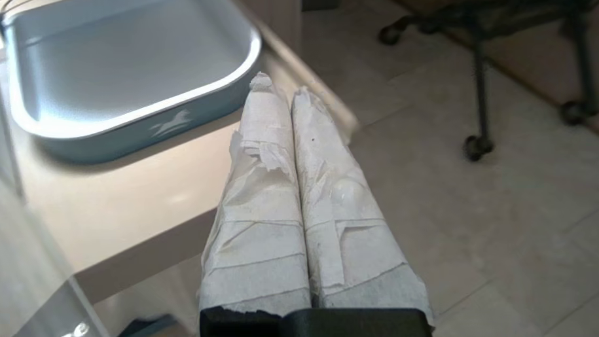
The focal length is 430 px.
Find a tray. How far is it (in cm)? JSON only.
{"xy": [133, 55], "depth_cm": 69.3}
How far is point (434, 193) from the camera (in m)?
1.567
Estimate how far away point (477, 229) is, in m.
1.461
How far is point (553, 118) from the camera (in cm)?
173.8
